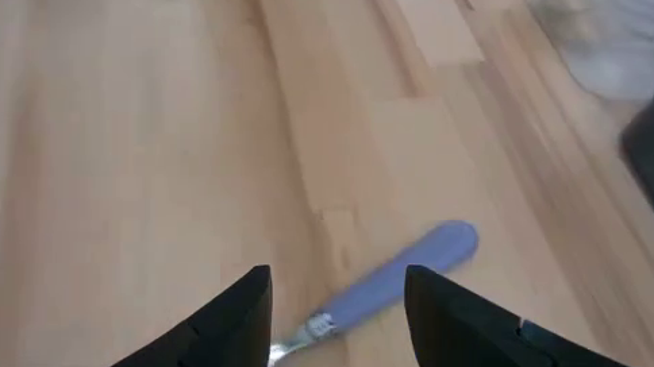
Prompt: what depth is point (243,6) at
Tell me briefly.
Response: Roughly 28.3 centimetres from the viewpoint.

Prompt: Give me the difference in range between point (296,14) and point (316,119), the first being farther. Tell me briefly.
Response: Looks like 4.5 centimetres.

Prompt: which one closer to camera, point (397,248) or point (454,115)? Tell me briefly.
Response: Should be point (397,248).

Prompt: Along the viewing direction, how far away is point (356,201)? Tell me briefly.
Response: 21.6 centimetres.

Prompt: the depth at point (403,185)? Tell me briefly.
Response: Approximately 22.6 centimetres.

